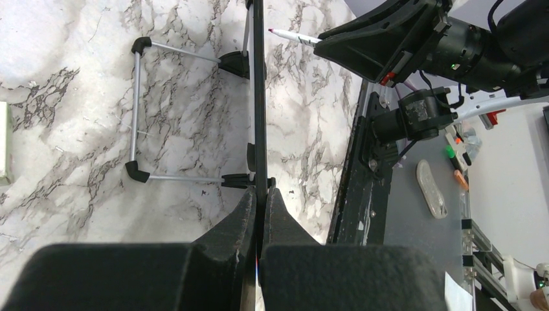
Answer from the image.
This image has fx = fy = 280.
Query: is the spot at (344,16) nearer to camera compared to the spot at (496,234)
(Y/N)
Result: Y
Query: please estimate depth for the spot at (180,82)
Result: 32.7 centimeters
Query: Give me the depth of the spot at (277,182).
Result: 39.1 centimeters
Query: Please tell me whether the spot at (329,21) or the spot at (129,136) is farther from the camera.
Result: the spot at (329,21)
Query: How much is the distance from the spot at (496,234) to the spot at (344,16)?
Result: 194.7 centimeters
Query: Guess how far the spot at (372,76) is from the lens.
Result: 32.1 centimeters
